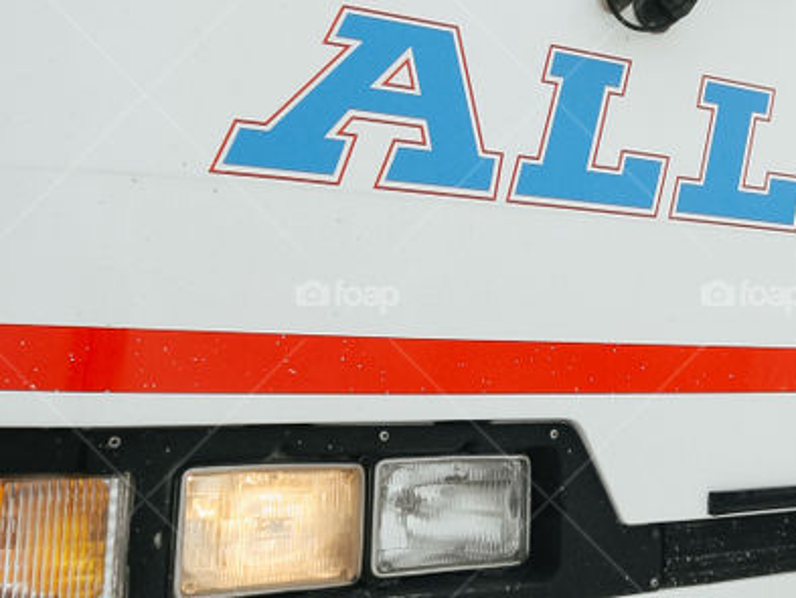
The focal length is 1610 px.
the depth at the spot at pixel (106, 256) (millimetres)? Somewhere near 1353 mm.
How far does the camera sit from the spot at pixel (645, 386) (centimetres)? That's 168.6 cm.
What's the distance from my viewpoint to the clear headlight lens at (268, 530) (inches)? That's 55.8 in.
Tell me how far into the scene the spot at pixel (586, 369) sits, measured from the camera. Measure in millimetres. I'd say 1634 mm.
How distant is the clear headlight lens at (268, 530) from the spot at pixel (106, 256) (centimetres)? Roughly 28.1 cm.
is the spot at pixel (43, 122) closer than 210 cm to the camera yes
